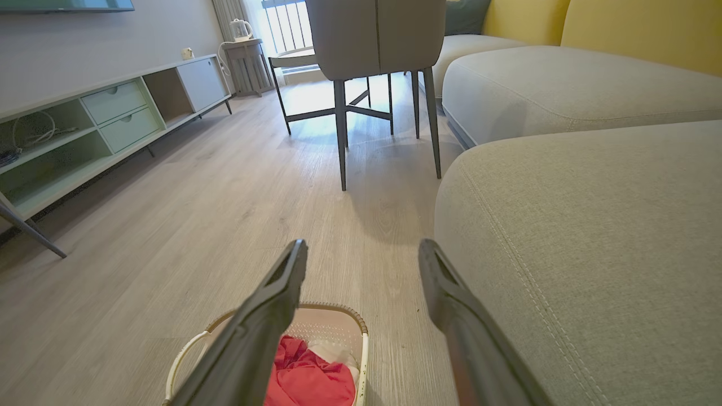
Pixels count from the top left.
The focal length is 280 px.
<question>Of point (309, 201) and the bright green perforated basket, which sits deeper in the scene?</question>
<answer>The camera can't see the bright green perforated basket from here.</answer>
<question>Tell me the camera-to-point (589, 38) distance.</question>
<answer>The depth is 131.7 cm.</answer>
